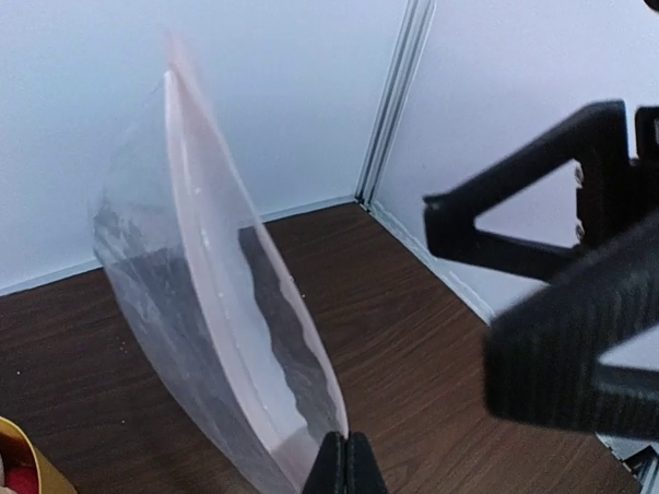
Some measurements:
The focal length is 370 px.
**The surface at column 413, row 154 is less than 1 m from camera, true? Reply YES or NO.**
YES.

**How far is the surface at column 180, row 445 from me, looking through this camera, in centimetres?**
The surface at column 180, row 445 sits about 30.6 cm away.

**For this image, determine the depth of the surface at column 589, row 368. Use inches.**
1.4 in.

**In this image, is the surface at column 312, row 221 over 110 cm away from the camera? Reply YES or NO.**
NO.

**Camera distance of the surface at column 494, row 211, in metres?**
Estimated at 0.529 m.

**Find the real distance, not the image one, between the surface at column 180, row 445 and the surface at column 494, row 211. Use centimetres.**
About 52.4 cm apart.

